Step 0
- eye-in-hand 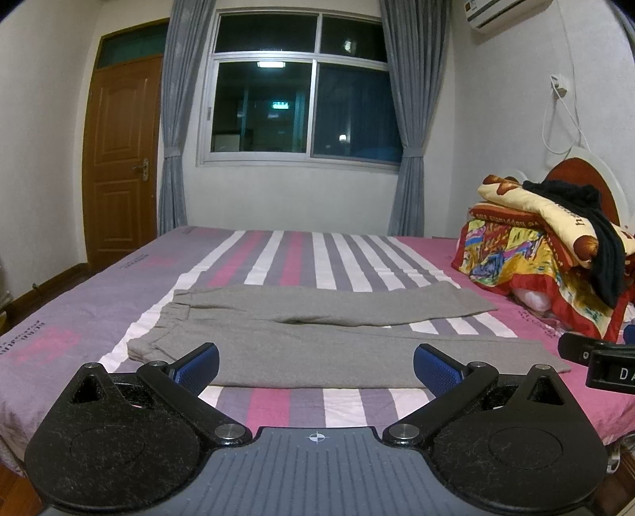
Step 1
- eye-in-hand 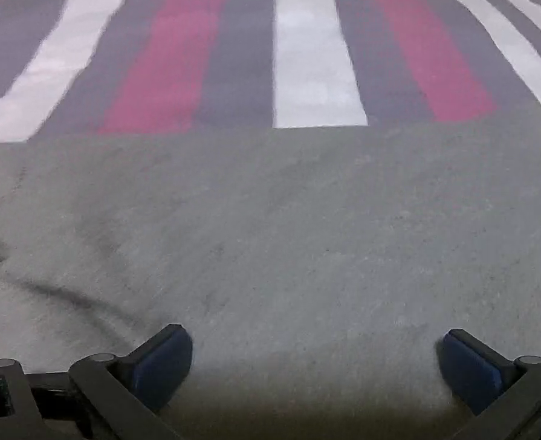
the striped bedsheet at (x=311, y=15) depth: 0.35 m.
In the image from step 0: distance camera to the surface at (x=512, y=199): 0.86 m.
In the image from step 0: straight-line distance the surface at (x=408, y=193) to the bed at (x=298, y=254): 1.41 m.
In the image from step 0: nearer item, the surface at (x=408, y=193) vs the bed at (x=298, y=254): The bed at (x=298, y=254).
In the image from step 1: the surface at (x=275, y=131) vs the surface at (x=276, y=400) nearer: The surface at (x=276, y=400).
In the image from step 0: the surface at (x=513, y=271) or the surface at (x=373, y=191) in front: The surface at (x=513, y=271).
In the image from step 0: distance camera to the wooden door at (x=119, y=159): 1.81 m.
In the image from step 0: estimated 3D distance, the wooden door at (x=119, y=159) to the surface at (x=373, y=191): 2.08 m.
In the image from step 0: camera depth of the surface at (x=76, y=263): 1.93 m.
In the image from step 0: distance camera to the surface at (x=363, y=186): 2.21 m.
